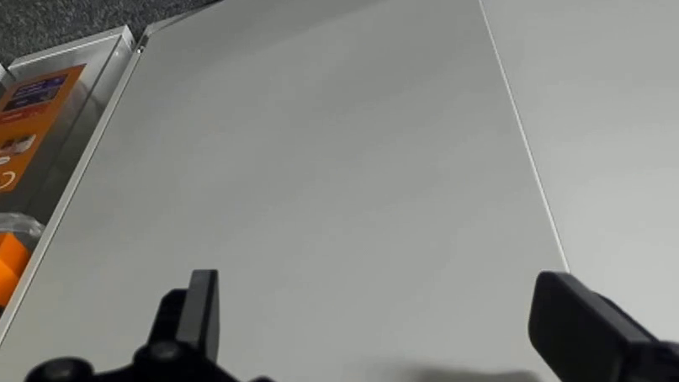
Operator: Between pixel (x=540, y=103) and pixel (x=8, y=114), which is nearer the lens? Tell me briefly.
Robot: Checking pixel (x=8, y=114) against pixel (x=540, y=103), the one with less depth is pixel (x=540, y=103).
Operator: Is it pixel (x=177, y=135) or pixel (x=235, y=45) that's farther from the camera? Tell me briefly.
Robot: Comparing pixel (x=177, y=135) with pixel (x=235, y=45), the object at greater depth is pixel (x=235, y=45).
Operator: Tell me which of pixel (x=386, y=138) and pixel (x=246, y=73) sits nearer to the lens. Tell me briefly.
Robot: From the camera's viewpoint, the closer of pixel (x=386, y=138) and pixel (x=246, y=73) is pixel (x=386, y=138).
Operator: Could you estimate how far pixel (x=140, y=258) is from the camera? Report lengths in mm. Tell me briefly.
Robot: Along the camera's viewing axis, pixel (x=140, y=258) is 658 mm out.
